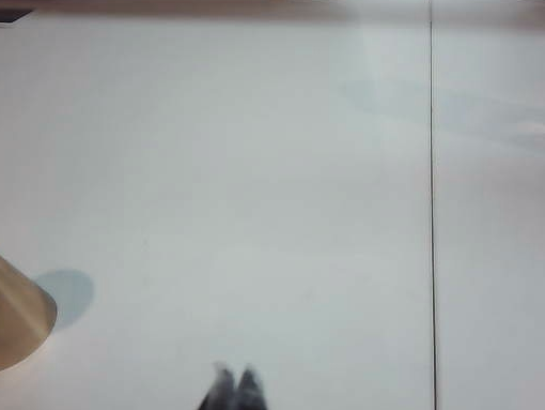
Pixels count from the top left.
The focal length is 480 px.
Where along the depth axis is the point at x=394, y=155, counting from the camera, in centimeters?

35.2 cm.

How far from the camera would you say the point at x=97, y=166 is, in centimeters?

36.7 cm.

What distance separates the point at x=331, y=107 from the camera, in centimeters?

41.3 cm.

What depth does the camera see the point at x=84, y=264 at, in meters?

0.288 m.

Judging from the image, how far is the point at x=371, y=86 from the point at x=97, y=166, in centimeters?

24.5 cm.

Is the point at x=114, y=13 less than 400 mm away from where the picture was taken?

No.

